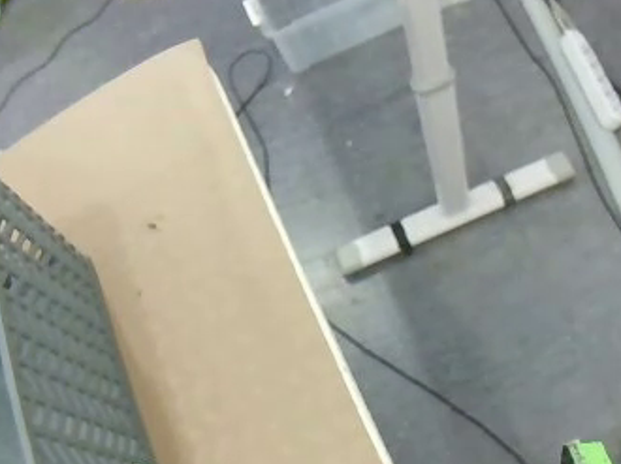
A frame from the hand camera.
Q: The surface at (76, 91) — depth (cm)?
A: Estimated at 181.5 cm.
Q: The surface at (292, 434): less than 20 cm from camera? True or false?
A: false
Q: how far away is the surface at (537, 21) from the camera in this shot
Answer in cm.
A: That's 152.6 cm.
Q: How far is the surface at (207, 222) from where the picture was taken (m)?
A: The surface at (207, 222) sits about 0.412 m away.
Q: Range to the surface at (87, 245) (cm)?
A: The depth is 43.4 cm.
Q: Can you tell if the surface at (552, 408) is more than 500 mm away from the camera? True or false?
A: true
